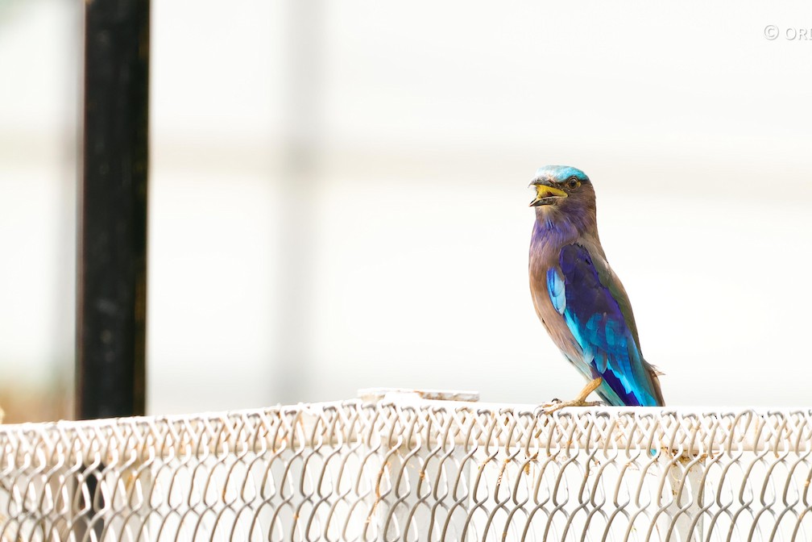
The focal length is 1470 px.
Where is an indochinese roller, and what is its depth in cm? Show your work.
Position in the image: (584, 293)
Opposite edges: (543, 168), (620, 403)
Size in the image = √((620 − 543)² + (403 − 168)²) = 247 px
True size ≈ 23.0 cm
Distance = focal length × true size ÷ size in the image = 1470 × 23.0 ÷ 247 = 136.9 cm
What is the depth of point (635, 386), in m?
1.326
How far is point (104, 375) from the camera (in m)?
1.470
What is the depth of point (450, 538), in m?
0.932
